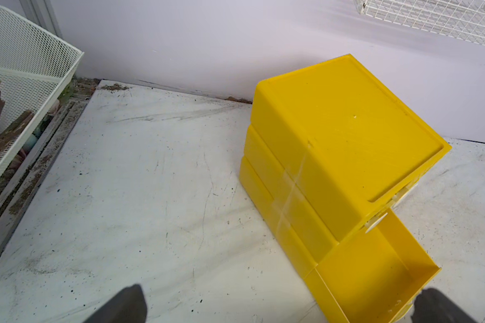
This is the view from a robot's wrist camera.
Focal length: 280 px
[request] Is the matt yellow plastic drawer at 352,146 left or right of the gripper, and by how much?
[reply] 8.3cm to the right
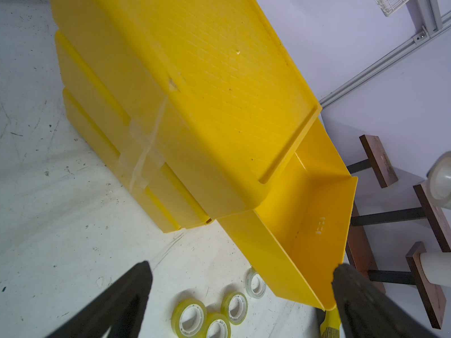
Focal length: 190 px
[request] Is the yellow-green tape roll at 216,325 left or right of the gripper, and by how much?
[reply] 4.4cm to the left
